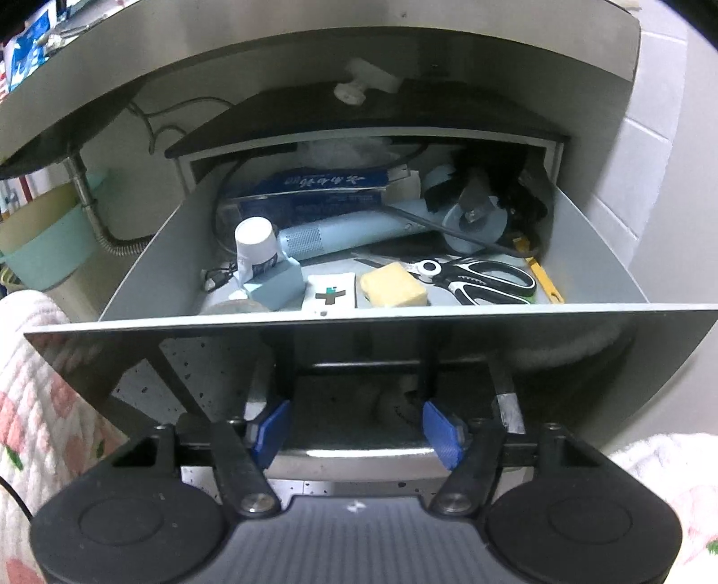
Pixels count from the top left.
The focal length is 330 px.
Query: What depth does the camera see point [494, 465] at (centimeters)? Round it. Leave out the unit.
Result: 7
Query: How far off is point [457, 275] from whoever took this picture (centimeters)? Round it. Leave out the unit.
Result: 34
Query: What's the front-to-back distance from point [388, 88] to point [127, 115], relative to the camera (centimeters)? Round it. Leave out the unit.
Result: 14
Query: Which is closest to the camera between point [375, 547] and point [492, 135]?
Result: point [375, 547]
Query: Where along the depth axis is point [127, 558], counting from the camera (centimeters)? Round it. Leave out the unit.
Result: 3
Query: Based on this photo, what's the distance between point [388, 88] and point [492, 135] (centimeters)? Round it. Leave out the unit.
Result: 22
